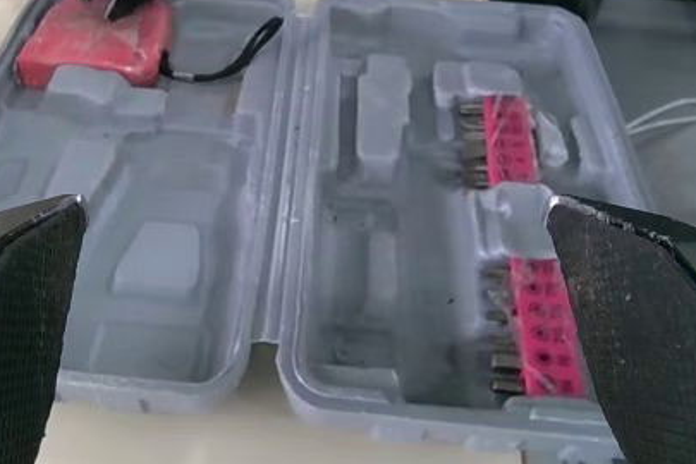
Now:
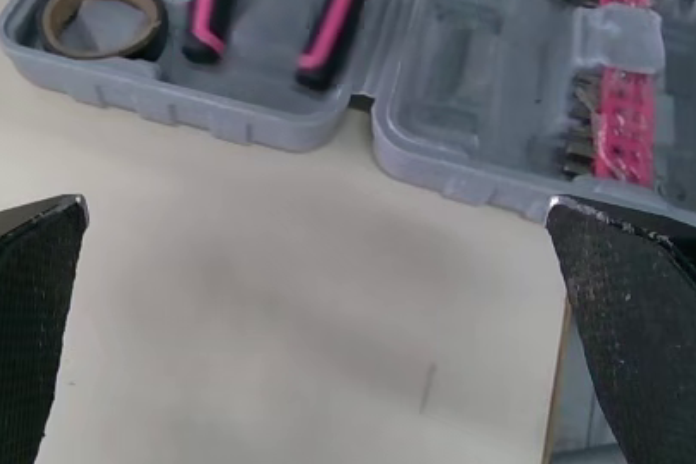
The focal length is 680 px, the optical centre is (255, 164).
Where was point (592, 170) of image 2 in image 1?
[522, 384]
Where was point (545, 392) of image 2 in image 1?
out of view
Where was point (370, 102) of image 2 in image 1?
[273, 349]
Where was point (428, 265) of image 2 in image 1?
out of view
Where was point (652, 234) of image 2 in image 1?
on the gripper
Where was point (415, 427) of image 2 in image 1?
out of view
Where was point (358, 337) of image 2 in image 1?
out of view
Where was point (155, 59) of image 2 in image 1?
hidden
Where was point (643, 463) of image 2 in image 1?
on the gripper
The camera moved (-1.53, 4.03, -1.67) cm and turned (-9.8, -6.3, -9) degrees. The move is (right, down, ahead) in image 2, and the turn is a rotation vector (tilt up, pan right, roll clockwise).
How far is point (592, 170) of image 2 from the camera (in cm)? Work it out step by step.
In image 1: (522, 384)
Lens distortion: small
With the camera's turn undone = (522, 384) rotated by (9.8, 6.3, 9) degrees = (568, 313)
Disparity in y = 313 - 170 = 143 px
Pixels from centre = 313 - 164 = 149 px
Depth = (focal length * move down - pixels from centre * move ahead) / disparity = (680 * 4.03 - 149 * (-1.67)) / 143 = (2740.4 - (-248.83)) / 143 = 2989.23 / 143 = 20.9 cm
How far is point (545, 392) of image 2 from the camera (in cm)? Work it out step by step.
In image 1: out of view, so can't triangulate
Estimated depth ~ 18.2 cm
